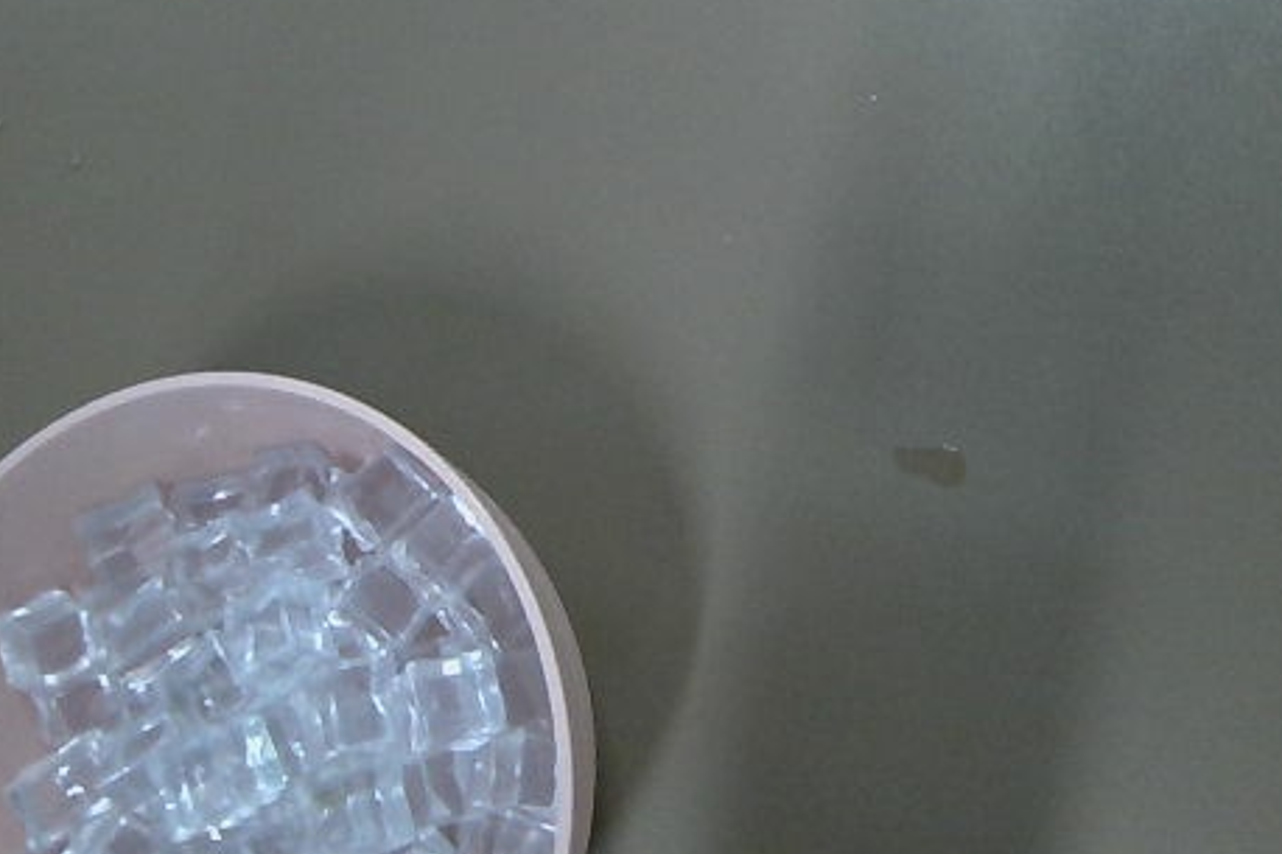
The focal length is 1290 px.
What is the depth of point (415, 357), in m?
0.428
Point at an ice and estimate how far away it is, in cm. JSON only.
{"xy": [43, 637], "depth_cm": 36.9}
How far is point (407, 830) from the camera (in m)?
0.337
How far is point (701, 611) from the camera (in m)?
0.388
